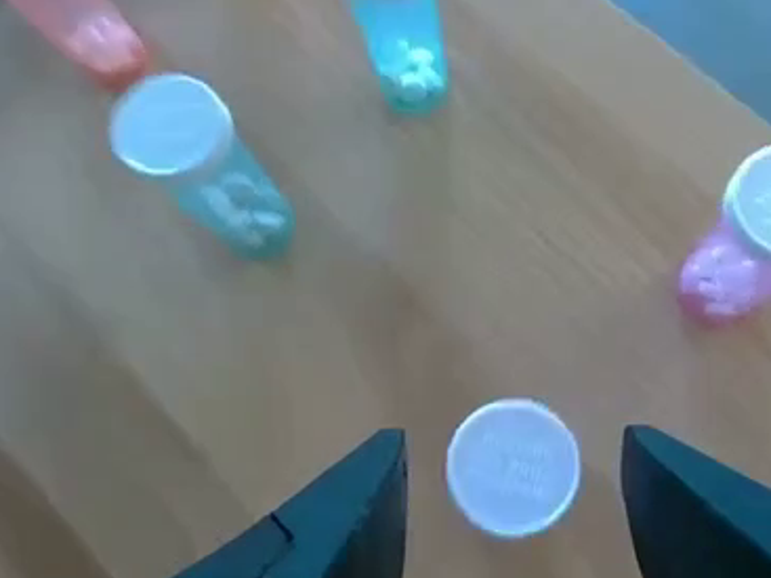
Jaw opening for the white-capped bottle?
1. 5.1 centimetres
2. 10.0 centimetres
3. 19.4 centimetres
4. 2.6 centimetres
4
